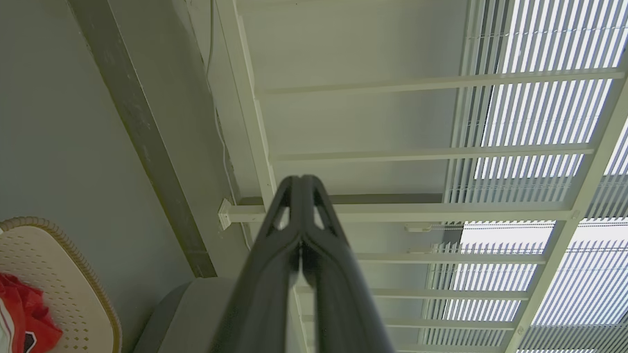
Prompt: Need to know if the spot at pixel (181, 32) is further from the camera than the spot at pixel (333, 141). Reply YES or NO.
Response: NO.

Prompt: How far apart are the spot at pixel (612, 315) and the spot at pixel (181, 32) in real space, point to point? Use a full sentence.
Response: The straight-line distance between the spot at pixel (612, 315) and the spot at pixel (181, 32) is 181.1 centimeters.

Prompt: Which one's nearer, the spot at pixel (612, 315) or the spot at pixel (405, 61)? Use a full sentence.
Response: Of the two, the spot at pixel (612, 315) and the spot at pixel (405, 61), the one nearest the camera is the spot at pixel (405, 61).

